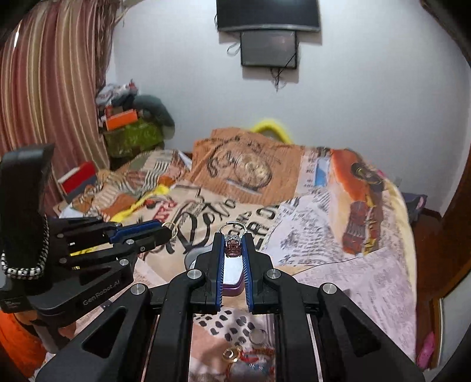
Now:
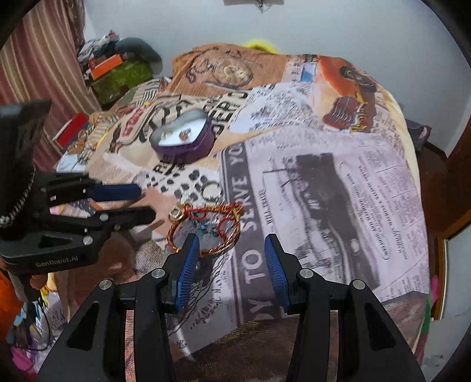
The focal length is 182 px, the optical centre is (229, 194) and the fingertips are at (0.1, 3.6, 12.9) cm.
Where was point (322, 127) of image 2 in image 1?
[342, 257]
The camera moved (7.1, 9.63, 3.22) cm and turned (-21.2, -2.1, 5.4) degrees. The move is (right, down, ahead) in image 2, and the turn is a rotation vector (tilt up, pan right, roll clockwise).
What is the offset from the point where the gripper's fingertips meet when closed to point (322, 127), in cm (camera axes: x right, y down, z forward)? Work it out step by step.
In image 1: (342, 257)
Lens distortion: too large to triangulate
Depth by eye ≈ 24.4 cm
Right of the camera ≈ 14.5 cm
Down from the camera ≈ -10.5 cm
From the fingertips = (right, down, depth) - fingertips = (14.5, -10.5, 24.4) - (0.1, 3.6, 12.9) = (14.4, -14.1, 11.5) cm
Between the fingers? no
